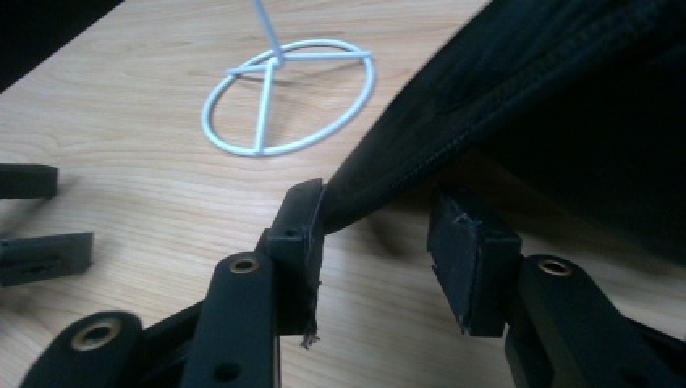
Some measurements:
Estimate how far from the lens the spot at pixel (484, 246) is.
I'd estimate 0.072 meters.

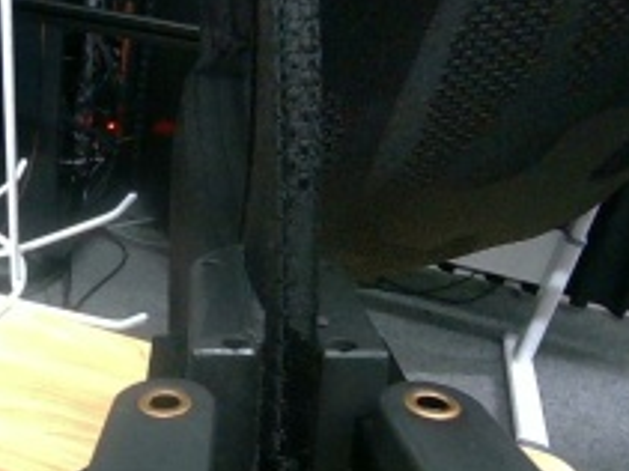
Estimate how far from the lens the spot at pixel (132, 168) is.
I'd estimate 2.201 meters.

